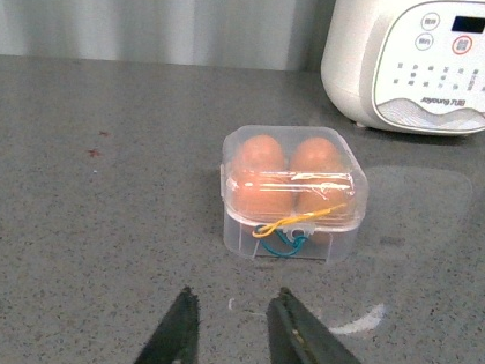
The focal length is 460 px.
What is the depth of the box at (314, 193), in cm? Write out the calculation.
Actual size ≈ 9.9 cm
Opposite edges: (221, 191), (367, 195)
Size in the image = √((367 - 221)² + (195 - 191)²) = 146 px
Depth = focal length · actual size / size in the image = 460 · 9.9 / 146 = 31.2 cm
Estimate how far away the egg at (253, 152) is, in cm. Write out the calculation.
Actual size ≈ 3.6 cm
Opposite edges: (236, 153), (283, 152)
Size in the image = √((283 - 236)² + (153 - 152)²) = 47 px
Depth = focal length · actual size / size in the image = 460 · 3.6 / 47 = 35.2 cm
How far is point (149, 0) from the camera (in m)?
0.702
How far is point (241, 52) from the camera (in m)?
0.738
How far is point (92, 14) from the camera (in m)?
0.714
